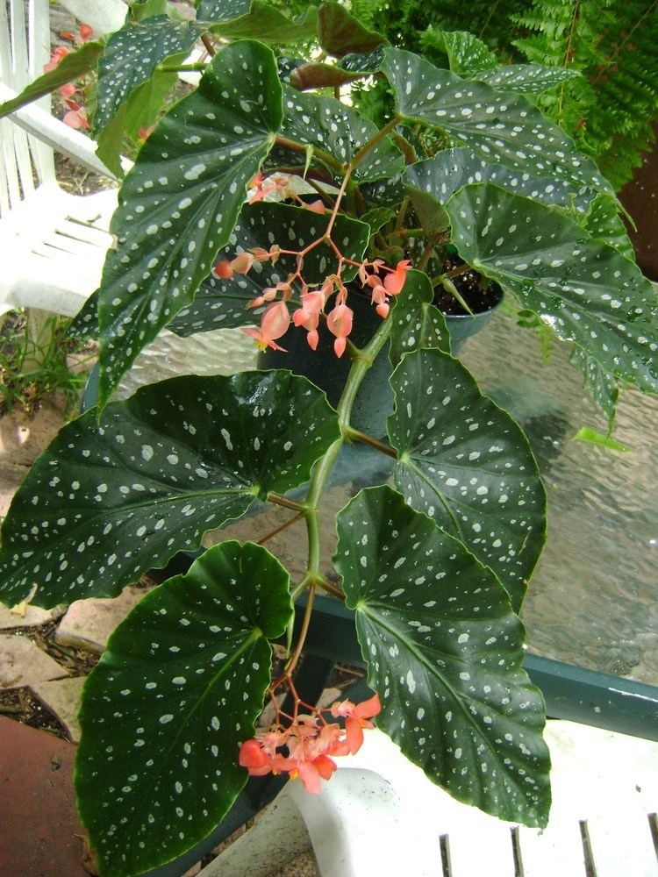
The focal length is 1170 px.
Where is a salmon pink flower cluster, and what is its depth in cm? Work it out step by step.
Pixel: (313, 297)
Edges: (217, 276), (401, 290)
Apparent size = √((401 - 217)² + (290 - 276)²) = 185 px
Physical size ≈ 9.5 cm
Depth = focal length · physical size / apparent size = 1170 · 9.5 / 185 = 60.1 cm
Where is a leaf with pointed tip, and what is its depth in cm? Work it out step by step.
Pixel: (185, 201)
Edges: (101, 406), (259, 43)
Apparent size = √((259 - 101)² + (406 - 43)²) = 396 px
Physical size ≈ 18.3 cm
Depth = focal length · physical size / apparent size = 1170 · 18.3 / 396 = 54.1 cm
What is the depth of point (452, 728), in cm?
55.6
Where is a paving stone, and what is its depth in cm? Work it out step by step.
Pixel: (96, 619)
Edges: (58, 642), (144, 589)
Apparent size = √((144 - 58)² + (642 - 589)²) = 101 px
Physical size ≈ 9.0 cm
Depth = focal length · physical size / apparent size = 1170 · 9.0 / 101 = 104.3 cm
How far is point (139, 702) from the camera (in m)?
0.526
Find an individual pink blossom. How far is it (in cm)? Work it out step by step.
Pixel: (356, 718)
Edges: (349, 750), (373, 695)
Apparent size = √((373 - 349)² + (750 - 695)²) = 60 px
Physical size ≈ 2.8 cm
Depth = focal length · physical size / apparent size = 1170 · 2.8 / 60 = 54.6 cm
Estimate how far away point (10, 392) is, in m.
1.188
